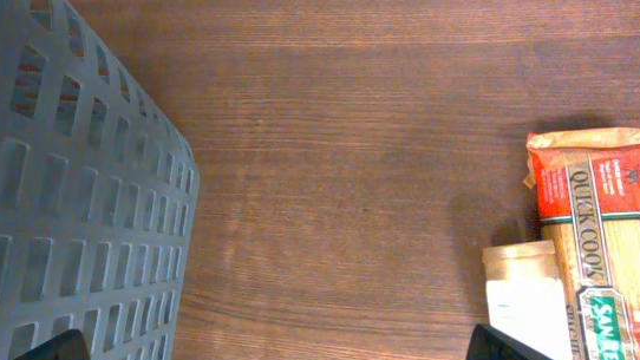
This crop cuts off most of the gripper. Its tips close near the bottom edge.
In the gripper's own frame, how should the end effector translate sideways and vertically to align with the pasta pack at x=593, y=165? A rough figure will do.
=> 237 mm right, then 22 mm down
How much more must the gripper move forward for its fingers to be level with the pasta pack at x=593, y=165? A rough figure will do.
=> 204 mm
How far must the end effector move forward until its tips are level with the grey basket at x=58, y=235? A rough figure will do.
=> 82 mm
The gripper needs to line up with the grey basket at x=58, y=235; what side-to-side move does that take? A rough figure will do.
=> 102 mm left
